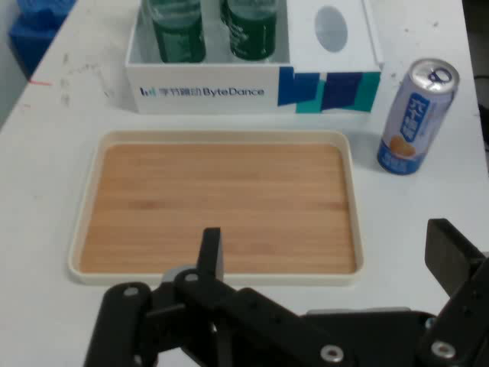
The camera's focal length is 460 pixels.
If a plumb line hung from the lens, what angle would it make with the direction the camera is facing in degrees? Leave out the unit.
34
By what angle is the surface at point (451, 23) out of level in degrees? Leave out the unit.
0
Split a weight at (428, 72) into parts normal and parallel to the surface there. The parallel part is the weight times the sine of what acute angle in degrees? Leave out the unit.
1
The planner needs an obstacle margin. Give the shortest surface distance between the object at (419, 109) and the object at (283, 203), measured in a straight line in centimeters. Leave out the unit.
3.0
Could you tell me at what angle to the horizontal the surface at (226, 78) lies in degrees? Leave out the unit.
90
